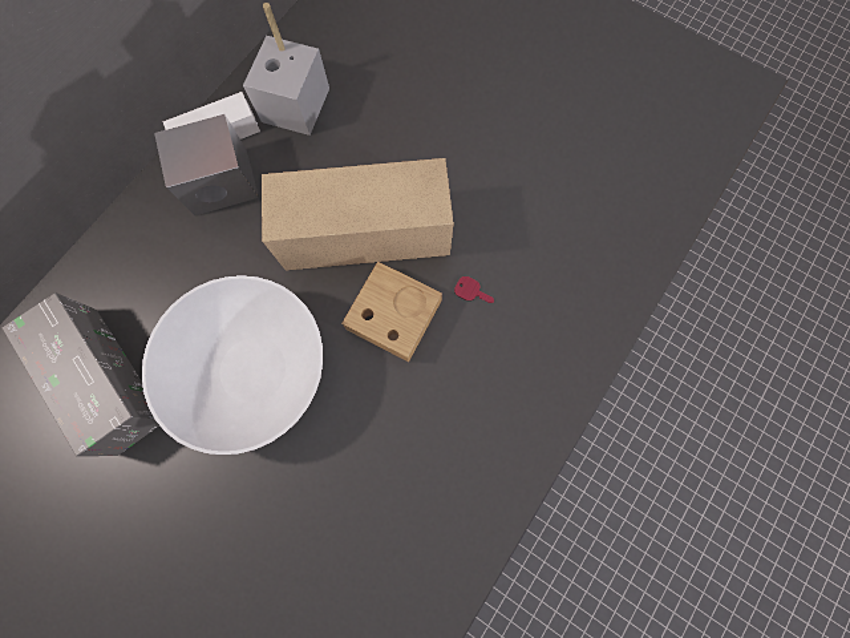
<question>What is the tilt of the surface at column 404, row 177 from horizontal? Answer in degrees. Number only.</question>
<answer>0</answer>
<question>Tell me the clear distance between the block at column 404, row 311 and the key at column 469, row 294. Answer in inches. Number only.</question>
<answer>0.7</answer>
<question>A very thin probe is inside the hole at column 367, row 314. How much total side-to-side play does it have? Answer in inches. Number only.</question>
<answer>0.5</answer>
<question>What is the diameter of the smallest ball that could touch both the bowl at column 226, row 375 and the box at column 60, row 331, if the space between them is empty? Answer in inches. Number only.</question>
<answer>0.6</answer>
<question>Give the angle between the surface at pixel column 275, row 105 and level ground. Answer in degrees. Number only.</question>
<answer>90</answer>
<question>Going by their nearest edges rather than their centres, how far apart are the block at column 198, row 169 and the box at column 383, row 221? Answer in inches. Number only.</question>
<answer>1.4</answer>
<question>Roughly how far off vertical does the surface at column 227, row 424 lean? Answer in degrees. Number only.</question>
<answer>45</answer>
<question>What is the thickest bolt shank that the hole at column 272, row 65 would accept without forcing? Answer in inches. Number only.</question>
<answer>0.7</answer>
